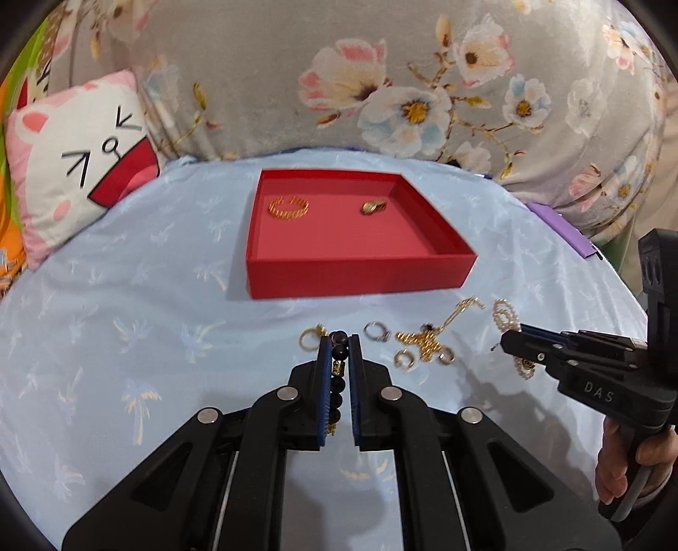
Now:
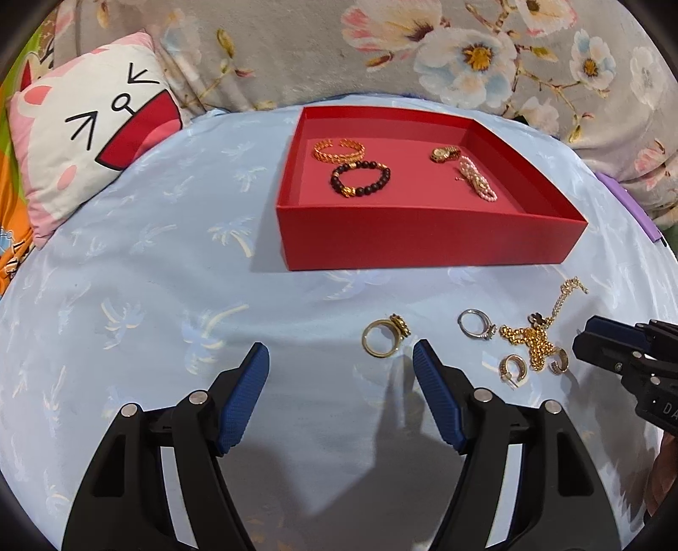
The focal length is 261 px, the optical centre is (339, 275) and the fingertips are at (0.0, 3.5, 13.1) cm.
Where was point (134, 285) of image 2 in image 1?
[137, 307]
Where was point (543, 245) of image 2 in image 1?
[442, 275]
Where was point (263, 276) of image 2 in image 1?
[236, 303]
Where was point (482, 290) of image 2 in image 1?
[384, 309]
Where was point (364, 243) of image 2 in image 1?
[300, 283]
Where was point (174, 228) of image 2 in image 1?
[165, 267]
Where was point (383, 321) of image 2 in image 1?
[312, 329]
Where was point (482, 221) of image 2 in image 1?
[390, 265]
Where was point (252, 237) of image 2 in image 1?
[226, 276]
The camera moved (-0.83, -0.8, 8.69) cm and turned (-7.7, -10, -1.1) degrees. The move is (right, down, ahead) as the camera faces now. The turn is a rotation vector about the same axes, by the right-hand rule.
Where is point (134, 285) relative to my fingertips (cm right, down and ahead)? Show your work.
In image 1: (137, 307)
Lens distortion: too large to triangulate
Estimated depth ≈ 15.3 cm
Right of the camera ≈ -15.6 cm
Down from the camera ≈ 0.8 cm
Offset = (right, down, depth) - fingertips = (-15.6, 0.8, 15.3) - (0.0, 3.5, 13.1) = (-15.6, -2.7, 2.2) cm
Between the fingers? no
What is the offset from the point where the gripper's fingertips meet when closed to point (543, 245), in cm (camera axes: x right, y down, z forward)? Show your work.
In image 1: (442, 275)
Lens distortion: too large to triangulate
Estimated depth ≈ 15.5 cm
Right of the camera ≈ 15.7 cm
Down from the camera ≈ -2.3 cm
Offset = (right, down, depth) - fingertips = (15.7, -2.3, 15.5) - (0.0, 3.5, 13.1) = (15.7, -5.8, 2.4) cm
Between the fingers? no
